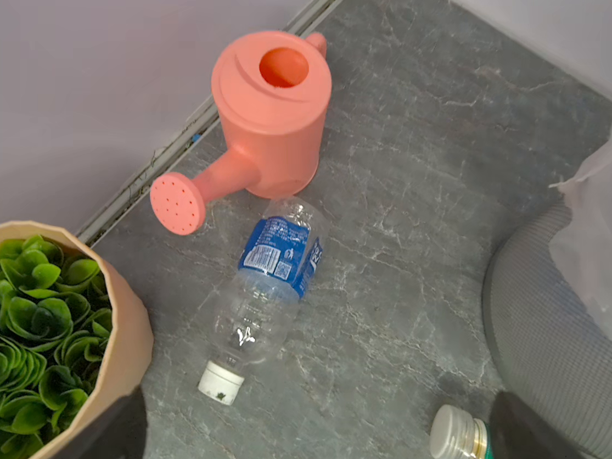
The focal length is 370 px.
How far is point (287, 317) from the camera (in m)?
0.345
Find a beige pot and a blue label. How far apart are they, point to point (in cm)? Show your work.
Beige pot: at (127, 355), depth ≈ 24.5 cm
Blue label: at (274, 255), depth ≈ 30.5 cm
Difference in the image plane ≈ 10.7 cm
Depth difference = 30.5 - 24.5 = 6.0 cm
Distance = sqrt(difference in the image plane^2 + depth difference^2) = sqrt(10.7^2 + 6.0^2) = 12.3 cm
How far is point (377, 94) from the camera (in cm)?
44.4
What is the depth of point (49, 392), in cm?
21.8
